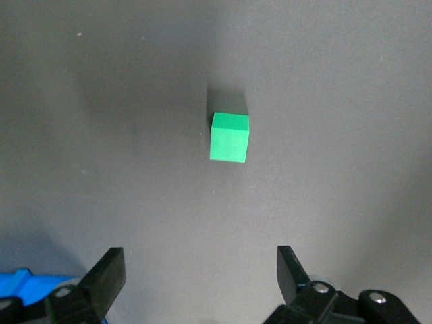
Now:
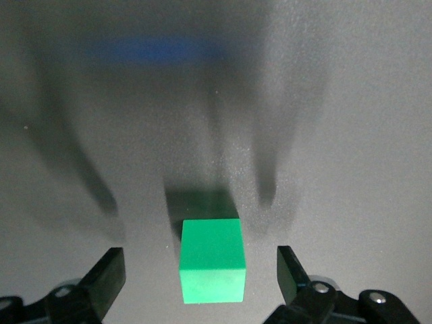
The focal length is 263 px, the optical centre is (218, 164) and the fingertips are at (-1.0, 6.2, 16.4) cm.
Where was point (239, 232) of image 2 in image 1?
[247, 122]
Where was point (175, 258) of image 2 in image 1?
[205, 142]
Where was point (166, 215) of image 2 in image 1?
[204, 107]
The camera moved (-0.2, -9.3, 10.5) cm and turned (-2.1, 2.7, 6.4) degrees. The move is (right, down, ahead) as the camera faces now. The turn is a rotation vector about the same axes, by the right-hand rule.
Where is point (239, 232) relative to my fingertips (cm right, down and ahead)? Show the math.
In image 1: (247, 122)
Lens distortion: small
With the camera's turn undone = (247, 122) rotated by (2.1, -2.7, -6.4) degrees = (229, 110)
Shift in y = 110 - 232 = -122 px
Pixels from centre = 110 - 164 = -54 px
Depth = (focal length · move down - pixels from centre · move ahead) / shift = (263 · (-9.3) - (-54) · 10.5) / (-122) = (-2445.9 - (-567)) / (-122) = -1878.9 / (-122) = 15.4 cm
Right of the camera = (x - centre x) · depth / focal length = (239 - 218) · 15.4 / 263 = 1.2 cm
Down from the camera = (y - centre y) · depth / focal length = (232 - 164) · 15.4 / 263 = 4.0 cm
Offset = (right, down, depth) - fingertips = (1.2, 4.0, 15.4) - (-1.0, 6.2, 16.4) = (2.2, -2.2, -1.0) cm
Is that point where the fingertips would close? no
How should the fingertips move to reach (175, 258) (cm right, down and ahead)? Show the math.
In image 1: (205, 142)
Lens distortion: small
With the camera's turn undone = (205, 142) rotated by (2.1, -2.7, -6.4) degrees = (190, 134)
Shift in y = 134 - 258 = -124 px
Pixels from centre = 134 - 164 = -30 px
Depth = (focal length · move down - pixels from centre · move ahead) / shift = (263 · (-9.3) - (-30) · 10.5) / (-124) = (-2445.9 - (-315)) / (-124) = -2130.9 / (-124) = 17.2 cm
Right of the camera = (x - centre x) · depth / focal length = (175 - 218) · 17.2 / 263 = -2.8 cm
Down from the camera = (y - centre y) · depth / focal length = (258 - 164) · 17.2 / 263 = 6.1 cm
Offset = (right, down, depth) - fingertips = (-2.8, 6.1, 17.2) - (-1.0, 6.2, 16.4) = (-1.8, -0.1, 0.8) cm
Is that point where the fingertips would close? maybe
